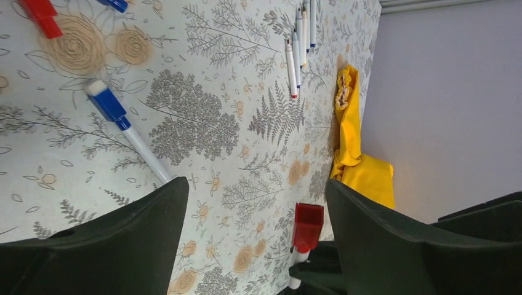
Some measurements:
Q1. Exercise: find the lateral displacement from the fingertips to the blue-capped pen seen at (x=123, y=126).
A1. Roughly 10.6 cm to the left.

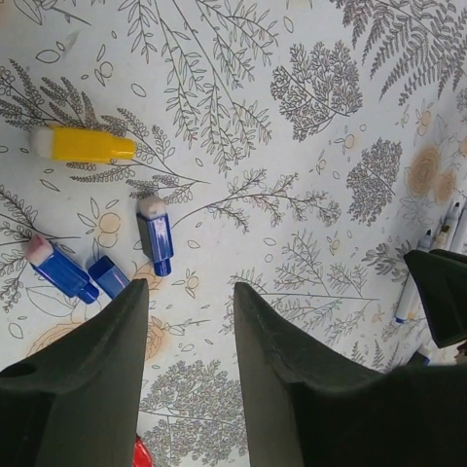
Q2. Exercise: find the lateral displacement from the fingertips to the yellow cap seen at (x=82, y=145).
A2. Roughly 4.5 cm to the left.

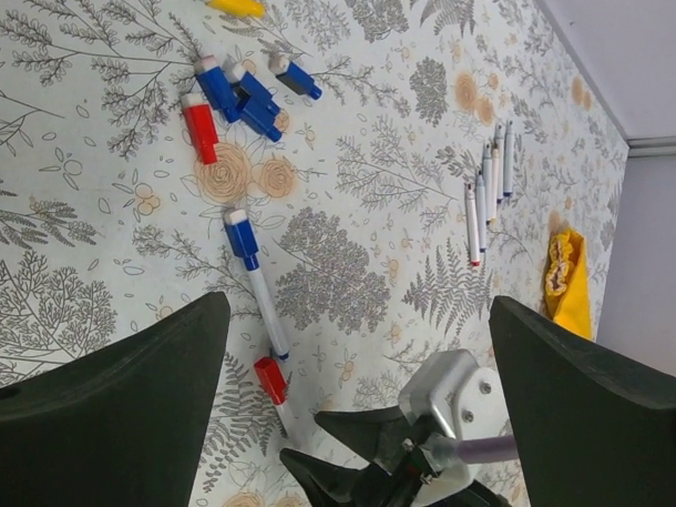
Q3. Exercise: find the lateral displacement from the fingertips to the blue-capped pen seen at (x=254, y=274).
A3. Roughly 7.4 cm to the left.

